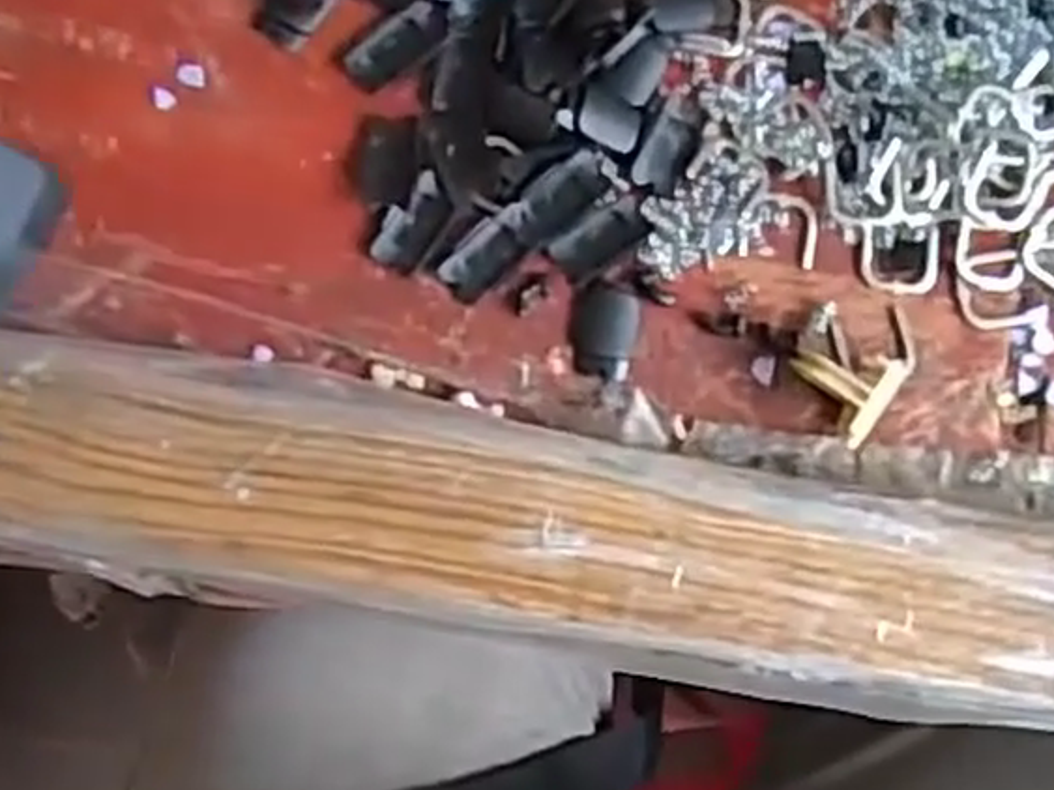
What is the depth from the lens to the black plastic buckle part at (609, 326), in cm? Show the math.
Opposite edges: (604, 282), (604, 381)
Actual size across the line of sight ≈ 2.3 cm
Apparent size = 381 − 282 = 99 px
Focal length ≈ 1330 px
Depth = focal length × actual size ÷ apparent size = 1330 × 2.3 ÷ 99 = 30.9 cm
